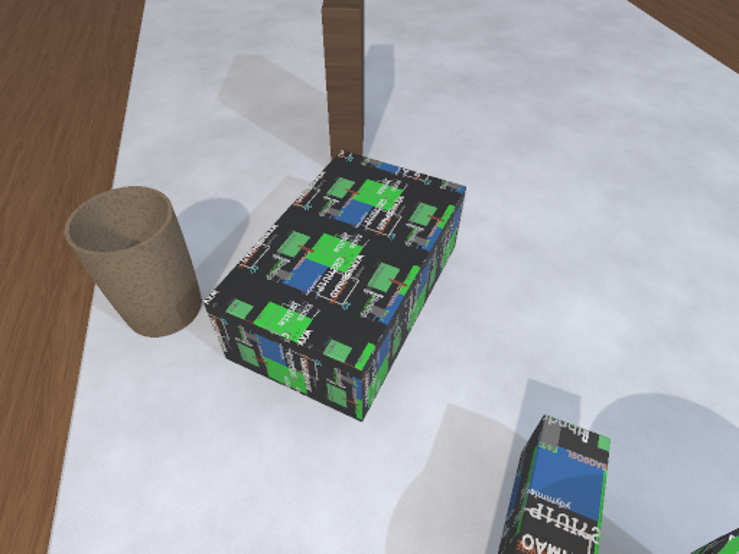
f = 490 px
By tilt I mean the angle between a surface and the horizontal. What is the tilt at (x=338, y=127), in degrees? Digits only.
90
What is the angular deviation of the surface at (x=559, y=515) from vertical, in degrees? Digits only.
90
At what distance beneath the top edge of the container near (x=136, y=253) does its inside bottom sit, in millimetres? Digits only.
67
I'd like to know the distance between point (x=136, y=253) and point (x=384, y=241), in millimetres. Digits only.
119
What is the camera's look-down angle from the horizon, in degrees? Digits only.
49
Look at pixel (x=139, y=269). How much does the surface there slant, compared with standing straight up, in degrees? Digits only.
1
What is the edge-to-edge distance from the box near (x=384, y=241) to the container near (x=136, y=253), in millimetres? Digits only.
30
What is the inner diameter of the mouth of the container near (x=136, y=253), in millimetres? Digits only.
46
